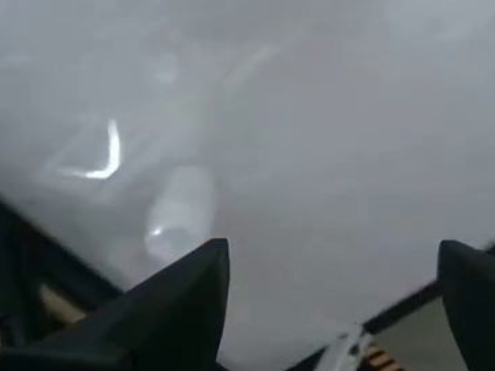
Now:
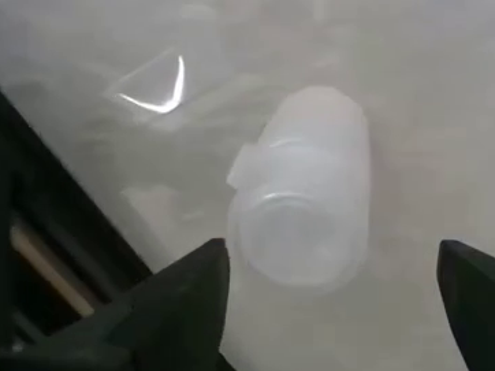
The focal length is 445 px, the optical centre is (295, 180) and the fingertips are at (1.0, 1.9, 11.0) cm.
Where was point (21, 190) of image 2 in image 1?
[36, 262]
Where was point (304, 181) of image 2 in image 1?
[177, 220]
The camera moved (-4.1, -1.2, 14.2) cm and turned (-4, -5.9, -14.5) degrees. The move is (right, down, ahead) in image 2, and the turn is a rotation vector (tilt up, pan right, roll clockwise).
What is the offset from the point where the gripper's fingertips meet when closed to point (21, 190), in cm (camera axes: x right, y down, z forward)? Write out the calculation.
Match in image 1: (36, 262)
Lens distortion: small
Without the rotation = (36, 262) rotated by (4, 5.9, 14.5) degrees = (87, 169)
Disparity in x = 87 - 21 = 66 px
Pixels from centre = 87 - 295 = -208 px
Depth = (focal length * move right - pixels from centre * move ahead) / disparity = (445 * (-4.1) - (-208) * 14.2) / 66 = (-1824.5 - (-2953.6)) / 66 = 1129.1 / 66 = 17.1 cm
Right of the camera: about -10.7 cm
Down from the camera: about 0.4 cm
From the fingertips = (right, down, depth) - fingertips = (-10.7, 0.4, 17.1) - (1.0, 1.9, 11.0) = (-11.7, -1.5, 6.1) cm
If I closed now, would that point be between the fingertips? no
